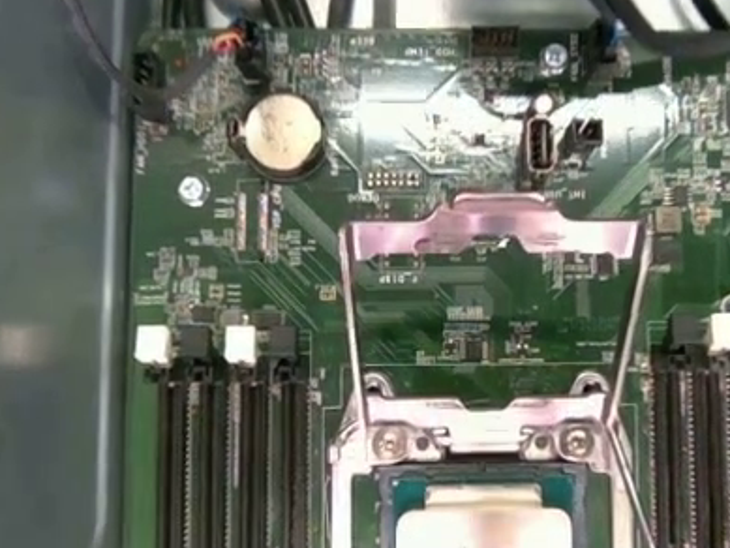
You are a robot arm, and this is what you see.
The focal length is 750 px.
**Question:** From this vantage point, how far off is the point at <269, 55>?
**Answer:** About 8.0 inches

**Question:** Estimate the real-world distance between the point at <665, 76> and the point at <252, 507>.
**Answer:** About 6.1 inches

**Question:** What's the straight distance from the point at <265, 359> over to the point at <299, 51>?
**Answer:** About 3.2 inches

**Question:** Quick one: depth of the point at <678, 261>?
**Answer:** About 7.4 inches

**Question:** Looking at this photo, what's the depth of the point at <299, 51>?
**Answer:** About 8.0 inches

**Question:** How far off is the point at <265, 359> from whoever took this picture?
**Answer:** About 7.3 inches

